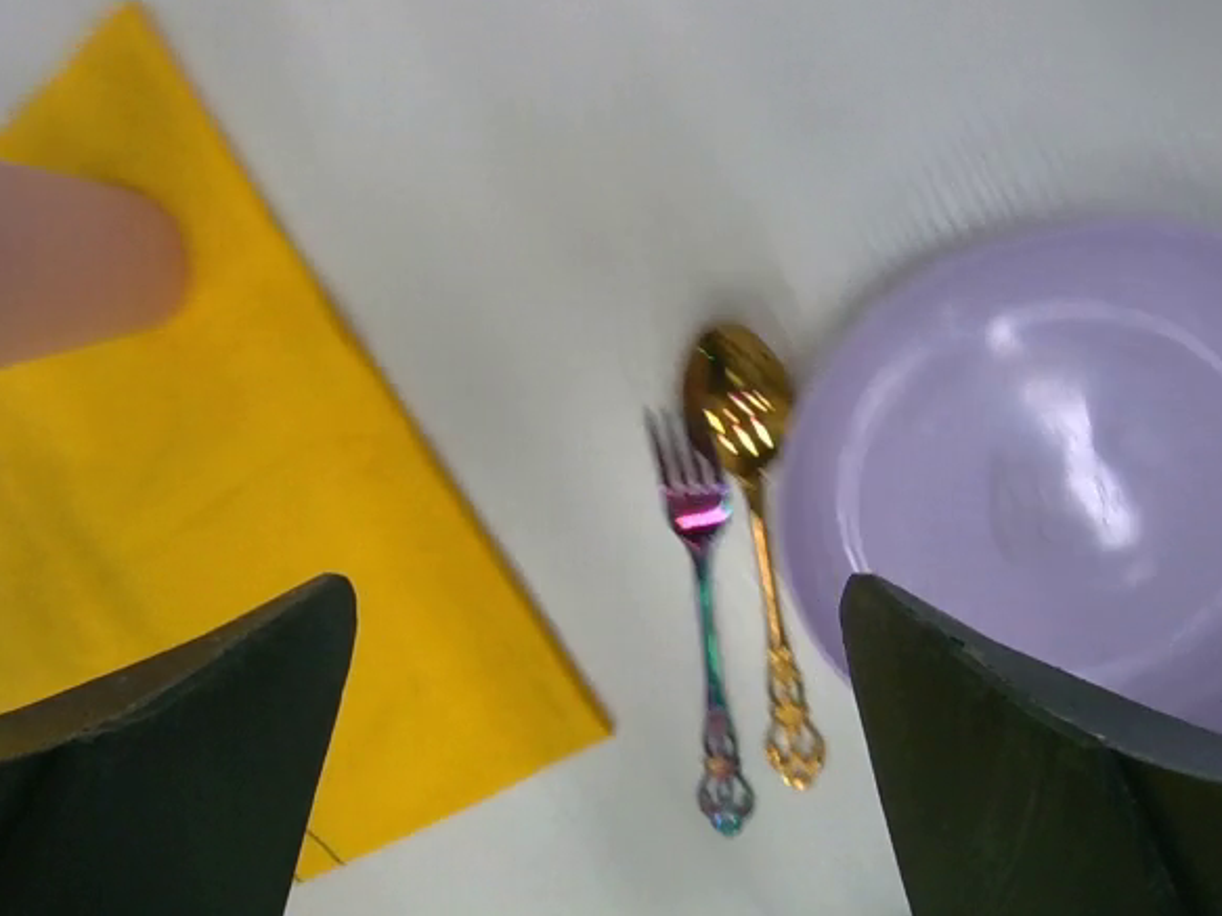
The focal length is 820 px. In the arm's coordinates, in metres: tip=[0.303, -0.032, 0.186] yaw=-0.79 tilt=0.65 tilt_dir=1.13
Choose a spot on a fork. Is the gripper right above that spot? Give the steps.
Fork: pixel (692, 483)
Where the gripper would land: (715, 417)
Gap right in the image ≈ -0.011 m
Gap up in the image ≈ -0.031 m
Image right, in the arm's axes = (cos(yaw), sin(yaw)) = (cos(-0.79), sin(-0.79)) = (0.704, -0.710)
Image up, in the arm's axes = (-sin(yaw), cos(yaw)) = (0.710, 0.704)
Move = gap right × image right + gap up × image up = -0.011 × (0.704, -0.710) + (-0.031) × (0.710, 0.704) = (-0.030, -0.014) m
Target = tip + move = (0.303, -0.032) + (-0.030, -0.014) = (0.273, -0.046) m
Length of the move = √((-0.030)² + (-0.014)²) = 0.033 m
Lined up (within 0.02 m)? 0.033 ≥ 0.02, so no
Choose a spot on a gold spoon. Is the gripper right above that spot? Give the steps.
Gold spoon: pixel (734, 384)
Where the gripper would land: (715, 417)
Gap right in the image ≈ 0.007 m
Gap up in the image ≈ 0.013 m
Image right, in the arm's axes = (cos(yaw), sin(yaw)) = (cos(-0.79), sin(-0.79)) = (0.704, -0.710)
Image up, in the arm's axes = (-sin(yaw), cos(yaw)) = (0.710, 0.704)
Move = gap right × image right + gap up × image up = 0.007 × (0.704, -0.710) + 0.013 × (0.710, 0.704) = (0.014, 0.004) m
Target = tip + move = (0.303, -0.032) + (0.014, 0.004) = (0.317, -0.028) m
Length of the move = √(0.014² + 0.004²) = 0.015 m
Lined up (within 0.02 m)? 0.015 < 0.02, so yes
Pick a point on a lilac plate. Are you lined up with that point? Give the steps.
Lilac plate: pixel (1038, 441)
Where the gripper would land: (715, 417)
Gap right in the image ≈ 0.115 m
Gap up in the image ≈ -0.005 m
Image right, in the arm's axes = (cos(yaw), sin(yaw)) = (cos(-0.79), sin(-0.79)) = (0.704, -0.710)
Image up, in the arm's axes = (-sin(yaw), cos(yaw)) = (0.710, 0.704)
Move = gap right × image right + gap up × image up = 0.115 × (0.704, -0.710) + (-0.005) × (0.710, 0.704) = (0.077, -0.085) m
Target = tip + move = (0.303, -0.032) + (0.077, -0.085) = (0.380, -0.117) m
Length of the move = √(0.077² + (-0.085)²) = 0.115 m
Lined up (within 0.02 m)? 0.115 ≥ 0.02, so no
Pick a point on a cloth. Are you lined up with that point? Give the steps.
Cloth: pixel (147, 483)
Where the gripper would land: (715, 417)
Gap right in the image ≈ -0.278 m
Gap up in the image ≈ -0.052 m
Image right, in the arm's axes = (cos(yaw), sin(yaw)) = (cos(-0.79), sin(-0.79)) = (0.704, -0.710)
Image up, in the arm's axes = (-sin(yaw), cos(yaw)) = (0.710, 0.704)
Move = gap right × image right + gap up × image up = -0.278 × (0.704, -0.710) + (-0.052) × (0.710, 0.704) = (-0.233, 0.161) m
Target = tip + move = (0.303, -0.032) + (-0.233, 0.161) = (0.070, 0.129) m
Length of the move = √((-0.233)² + 0.161²) = 0.283 m
Lined up (within 0.02 m)? 0.283 ≥ 0.02, so no
